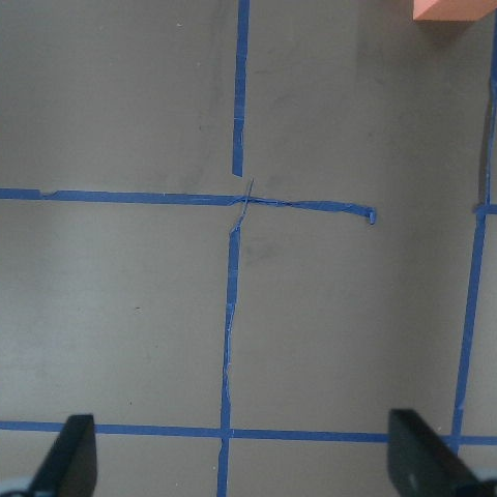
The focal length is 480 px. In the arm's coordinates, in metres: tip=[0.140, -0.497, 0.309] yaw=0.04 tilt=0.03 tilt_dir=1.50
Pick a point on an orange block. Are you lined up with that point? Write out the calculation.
Orange block: at (434, 15)
Going straight down, the gripper lands at: (217, 286)
Gap right in the picture ≈ 0.199 m
Gap up in the picture ≈ 0.242 m
Picture right, in the arm's axes = (cos(yaw), sin(yaw)) = (cos(0.04), sin(0.04)) = (0.999, 0.040)
Picture up, in the arm's axes = (-sin(yaw), cos(yaw)) = (-0.040, 0.999)
Move = gap right × picture right + gap up × picture up = 0.199 × (0.999, 0.040) + 0.242 × (-0.040, 0.999) = (0.189, 0.250) m
Target = tip + move = (0.140, -0.497) + (0.189, 0.250) = (0.329, -0.247) m
Length of the move = √(0.189² + 0.250²) = 0.313 m
Lined up (within 0.02 m)? 0.313 ≥ 0.02, so no
